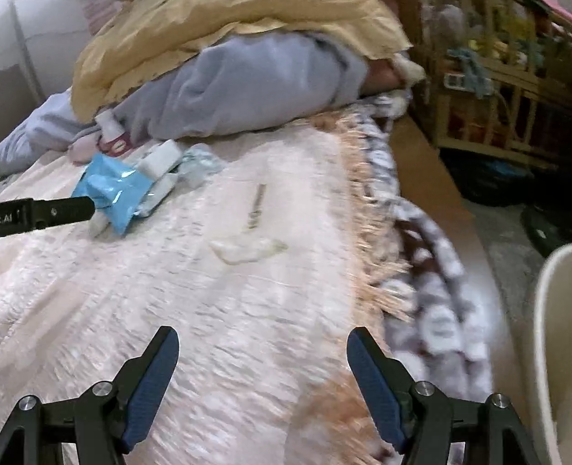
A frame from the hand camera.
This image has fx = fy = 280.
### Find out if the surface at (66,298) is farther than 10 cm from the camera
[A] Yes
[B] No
A

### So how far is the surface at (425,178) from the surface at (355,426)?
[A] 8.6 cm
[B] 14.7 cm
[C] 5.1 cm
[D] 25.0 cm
D

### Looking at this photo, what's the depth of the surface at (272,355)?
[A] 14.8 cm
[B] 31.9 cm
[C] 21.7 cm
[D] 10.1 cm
A

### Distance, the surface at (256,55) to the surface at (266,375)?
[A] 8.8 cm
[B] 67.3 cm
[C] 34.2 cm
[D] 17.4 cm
C

